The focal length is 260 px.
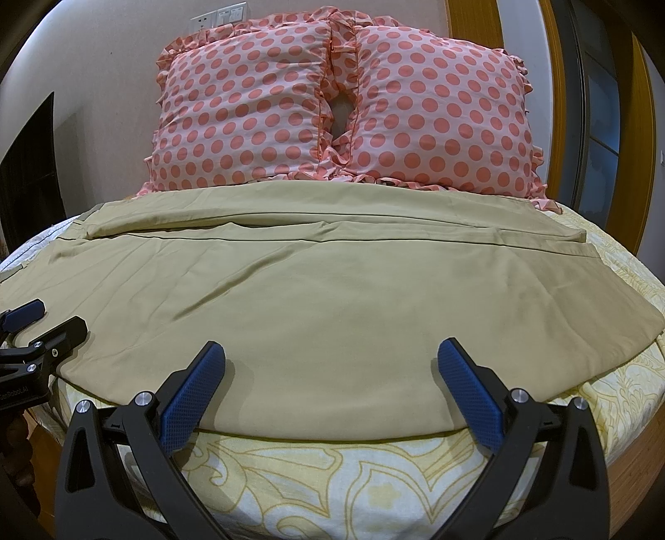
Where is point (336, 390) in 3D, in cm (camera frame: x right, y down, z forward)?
(0.2, 5.1, 10.1)

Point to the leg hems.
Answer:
(624, 332)

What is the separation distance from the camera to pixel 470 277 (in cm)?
16.7

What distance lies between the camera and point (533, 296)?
14.0 centimetres

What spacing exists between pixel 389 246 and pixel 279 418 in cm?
16.2

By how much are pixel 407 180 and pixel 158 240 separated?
401 mm

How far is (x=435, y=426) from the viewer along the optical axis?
0.270 feet

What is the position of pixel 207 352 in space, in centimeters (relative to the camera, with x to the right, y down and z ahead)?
(-5.3, 3.4, 9.5)

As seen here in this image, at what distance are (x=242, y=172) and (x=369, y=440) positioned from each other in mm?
485

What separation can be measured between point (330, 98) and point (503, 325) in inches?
22.06

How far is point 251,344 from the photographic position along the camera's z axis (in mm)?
123

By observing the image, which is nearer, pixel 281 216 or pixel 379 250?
pixel 379 250

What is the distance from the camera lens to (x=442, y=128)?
367 mm

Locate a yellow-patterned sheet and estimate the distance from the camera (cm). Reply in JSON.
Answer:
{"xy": [333, 478], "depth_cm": 6.8}

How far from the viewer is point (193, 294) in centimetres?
15.8

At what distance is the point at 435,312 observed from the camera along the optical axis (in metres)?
0.142

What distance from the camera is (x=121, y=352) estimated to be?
10.5 cm

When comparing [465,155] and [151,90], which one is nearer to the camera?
[465,155]

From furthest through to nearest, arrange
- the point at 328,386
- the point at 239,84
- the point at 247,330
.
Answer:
the point at 239,84
the point at 247,330
the point at 328,386
